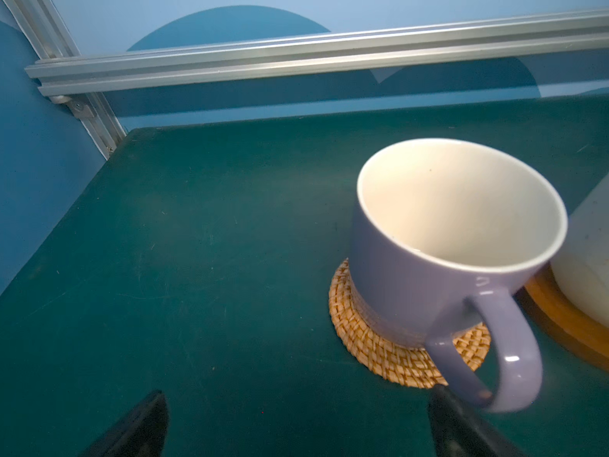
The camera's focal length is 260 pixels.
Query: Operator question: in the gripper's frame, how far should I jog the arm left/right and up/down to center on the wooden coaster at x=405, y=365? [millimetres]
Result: right by 67 and down by 41
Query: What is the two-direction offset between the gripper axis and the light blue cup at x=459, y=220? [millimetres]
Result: right by 101 and up by 30
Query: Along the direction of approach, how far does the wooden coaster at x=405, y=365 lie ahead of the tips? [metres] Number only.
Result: 0.047
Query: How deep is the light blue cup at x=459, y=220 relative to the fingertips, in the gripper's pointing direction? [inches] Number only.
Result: 3.3
